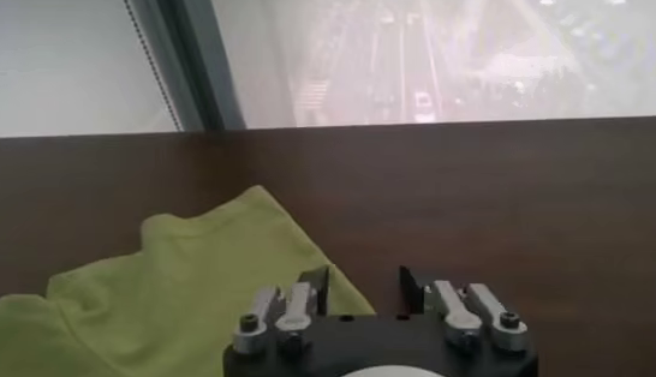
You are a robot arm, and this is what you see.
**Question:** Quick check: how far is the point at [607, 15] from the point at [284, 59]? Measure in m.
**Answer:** They're about 0.423 m apart.

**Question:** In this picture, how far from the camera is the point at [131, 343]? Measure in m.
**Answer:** Estimated at 0.244 m.

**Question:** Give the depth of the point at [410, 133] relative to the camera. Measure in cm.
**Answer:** It's about 33.1 cm away.

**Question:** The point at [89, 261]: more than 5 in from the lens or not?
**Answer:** Yes.

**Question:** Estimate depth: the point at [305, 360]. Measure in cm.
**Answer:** I'd say 13.9 cm.

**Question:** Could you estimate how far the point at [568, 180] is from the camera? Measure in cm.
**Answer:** About 26.5 cm.

